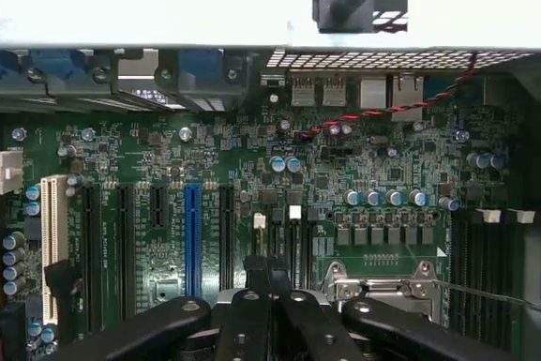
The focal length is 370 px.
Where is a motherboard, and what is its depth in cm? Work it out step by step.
Pixel: (157, 202)
Edge pixels: (18, 236), (451, 221)
Apparent span = sqrt((451 - 18)^2 + (236 - 221)^2) = 433 px
Actual span ≈ 26.7 cm
Distance = focal length * actual span / apparent span = 370 * 26.7 / 433 = 22.8 cm
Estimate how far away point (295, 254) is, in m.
0.224
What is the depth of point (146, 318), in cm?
8.7
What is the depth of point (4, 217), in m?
0.219
